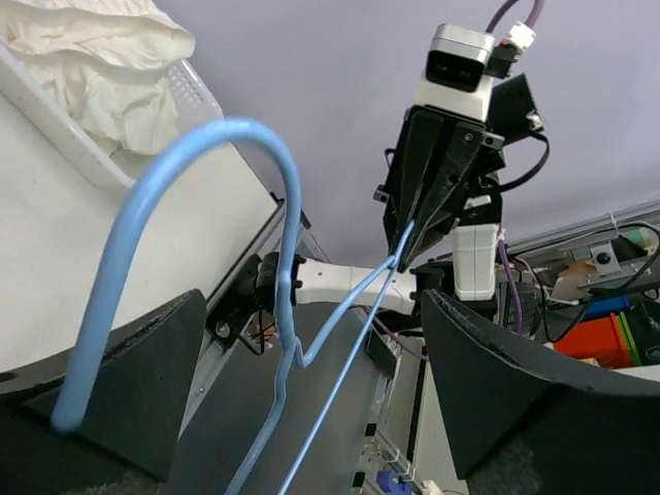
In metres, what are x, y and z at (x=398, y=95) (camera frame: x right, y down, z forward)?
(0.133, -0.295, 0.760)

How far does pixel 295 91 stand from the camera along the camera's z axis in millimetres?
818

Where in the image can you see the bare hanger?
(227, 129)

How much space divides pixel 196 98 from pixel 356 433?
0.778 meters

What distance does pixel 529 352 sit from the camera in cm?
8.8

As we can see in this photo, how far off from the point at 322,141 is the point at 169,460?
80.6cm

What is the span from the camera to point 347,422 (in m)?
0.911

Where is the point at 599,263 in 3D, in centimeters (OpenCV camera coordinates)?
(50.6, 2.1, 74.8)

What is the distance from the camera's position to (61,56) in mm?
488

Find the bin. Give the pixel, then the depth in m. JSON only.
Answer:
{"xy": [186, 87], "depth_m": 0.705}

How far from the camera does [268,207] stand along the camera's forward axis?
0.912 m

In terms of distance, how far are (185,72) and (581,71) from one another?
64.0 centimetres

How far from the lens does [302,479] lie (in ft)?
2.471

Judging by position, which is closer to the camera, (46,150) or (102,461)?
(102,461)

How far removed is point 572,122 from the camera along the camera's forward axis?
0.655 metres

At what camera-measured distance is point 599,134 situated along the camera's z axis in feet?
2.147

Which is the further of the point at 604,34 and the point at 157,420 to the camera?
the point at 604,34

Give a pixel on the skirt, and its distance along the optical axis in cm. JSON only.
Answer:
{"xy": [93, 62], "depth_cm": 49.9}

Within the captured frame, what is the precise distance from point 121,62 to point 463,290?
55.6 cm

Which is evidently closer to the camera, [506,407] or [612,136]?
[506,407]
